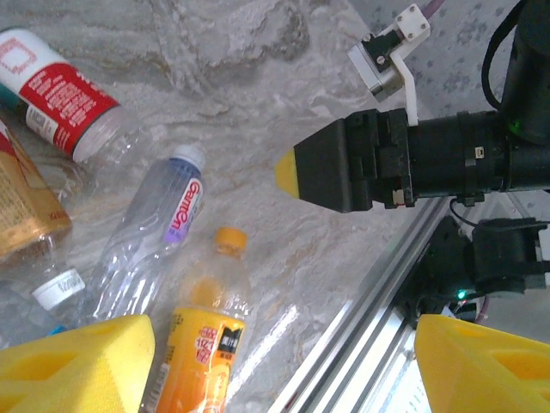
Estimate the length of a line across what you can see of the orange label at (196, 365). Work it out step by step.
Real size ~ 5.2 cm
Edges: (165, 358), (229, 374)
Size in the image = sqrt((229 - 165)**2 + (374 - 358)**2) = 66 px
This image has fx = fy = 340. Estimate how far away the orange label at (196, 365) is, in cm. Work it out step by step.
Depth = focal length * real size / size in the image = 340 * 5.2 / 66 = 26.8 cm
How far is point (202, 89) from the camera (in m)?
0.40
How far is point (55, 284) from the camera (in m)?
0.24
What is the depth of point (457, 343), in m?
0.07
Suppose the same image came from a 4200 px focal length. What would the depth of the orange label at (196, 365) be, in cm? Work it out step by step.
Depth = focal length * real size / size in the image = 4200 * 5.2 / 66 = 330.9 cm
